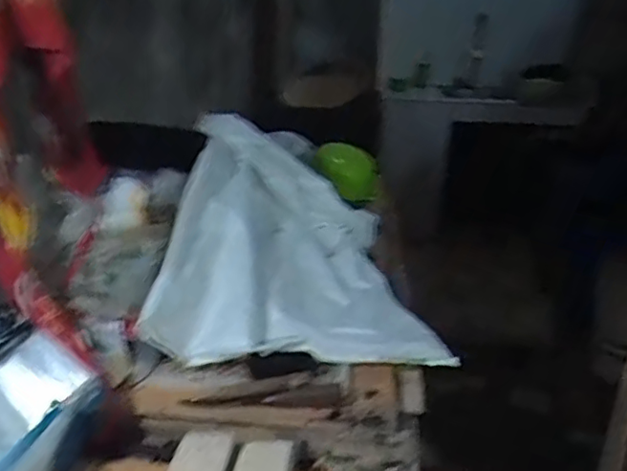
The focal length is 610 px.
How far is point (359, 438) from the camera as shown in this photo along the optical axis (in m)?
0.898

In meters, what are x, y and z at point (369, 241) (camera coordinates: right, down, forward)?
(0.124, 0.014, 1.376)

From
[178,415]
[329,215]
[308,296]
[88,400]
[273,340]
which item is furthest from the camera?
[329,215]

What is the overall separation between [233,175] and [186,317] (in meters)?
0.317

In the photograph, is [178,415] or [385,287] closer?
[178,415]

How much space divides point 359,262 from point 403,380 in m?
0.352

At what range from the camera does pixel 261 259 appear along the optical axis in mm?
1159

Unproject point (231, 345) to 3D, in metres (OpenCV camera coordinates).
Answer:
(-0.136, 0.182, 1.018)

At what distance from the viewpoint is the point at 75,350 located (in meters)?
0.884

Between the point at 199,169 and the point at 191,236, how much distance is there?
0.136 meters

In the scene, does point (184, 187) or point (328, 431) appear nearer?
point (328, 431)

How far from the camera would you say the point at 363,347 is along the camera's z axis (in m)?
1.051

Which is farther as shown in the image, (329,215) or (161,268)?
(329,215)

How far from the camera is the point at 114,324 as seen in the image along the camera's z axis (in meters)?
0.989

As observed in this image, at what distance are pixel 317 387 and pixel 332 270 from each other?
1.220 ft

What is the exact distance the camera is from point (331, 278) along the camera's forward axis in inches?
49.42

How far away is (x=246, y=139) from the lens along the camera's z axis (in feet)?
3.992

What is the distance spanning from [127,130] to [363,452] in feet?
2.103

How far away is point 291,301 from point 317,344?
134mm

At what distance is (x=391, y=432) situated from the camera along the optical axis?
0.911 meters

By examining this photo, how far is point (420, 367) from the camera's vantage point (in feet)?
3.406

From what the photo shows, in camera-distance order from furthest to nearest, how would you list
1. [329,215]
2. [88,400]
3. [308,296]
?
[329,215] → [308,296] → [88,400]

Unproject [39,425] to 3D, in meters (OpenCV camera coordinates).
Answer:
(-0.366, 0.254, 0.803)
